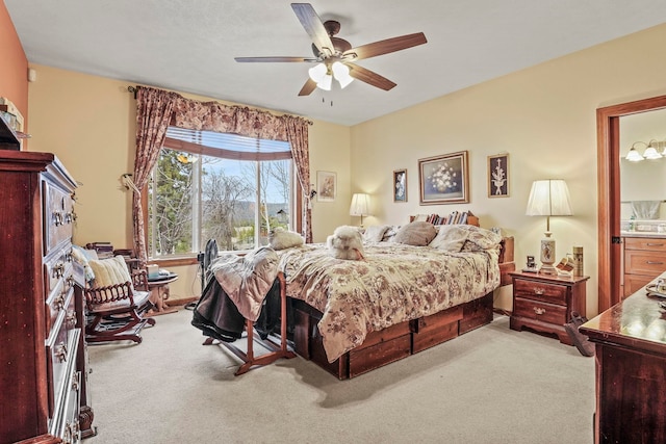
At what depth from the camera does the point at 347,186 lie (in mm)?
6172

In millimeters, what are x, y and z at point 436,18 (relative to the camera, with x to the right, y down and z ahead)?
(862, -1698, 2768)

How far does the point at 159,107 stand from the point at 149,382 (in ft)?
10.7

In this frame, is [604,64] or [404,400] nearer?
[404,400]

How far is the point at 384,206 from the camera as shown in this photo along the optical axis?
5566 millimetres

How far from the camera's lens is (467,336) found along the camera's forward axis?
3242 mm

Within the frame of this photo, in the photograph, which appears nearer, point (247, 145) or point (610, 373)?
point (610, 373)

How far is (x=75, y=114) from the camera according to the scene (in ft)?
12.4

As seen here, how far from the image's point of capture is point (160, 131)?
4180 millimetres

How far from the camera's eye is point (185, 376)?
243cm

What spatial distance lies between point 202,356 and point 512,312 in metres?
3.04

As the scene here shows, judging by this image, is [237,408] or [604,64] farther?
[604,64]

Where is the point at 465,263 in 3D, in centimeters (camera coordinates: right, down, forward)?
(129, 40, 322)

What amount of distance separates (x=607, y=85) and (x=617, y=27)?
19.8 inches

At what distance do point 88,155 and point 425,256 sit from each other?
12.9ft

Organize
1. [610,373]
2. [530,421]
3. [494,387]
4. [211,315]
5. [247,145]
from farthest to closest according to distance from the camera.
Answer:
[247,145] > [211,315] > [494,387] > [530,421] > [610,373]

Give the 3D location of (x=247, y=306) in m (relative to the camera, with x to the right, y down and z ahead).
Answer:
(-0.63, 0.62, 2.43)

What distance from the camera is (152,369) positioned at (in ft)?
8.38

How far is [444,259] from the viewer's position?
124 inches

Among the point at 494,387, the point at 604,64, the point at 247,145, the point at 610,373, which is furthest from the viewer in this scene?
the point at 247,145

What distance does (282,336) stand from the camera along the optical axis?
279 cm

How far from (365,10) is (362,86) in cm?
156

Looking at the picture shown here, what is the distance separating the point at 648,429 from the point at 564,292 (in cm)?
259
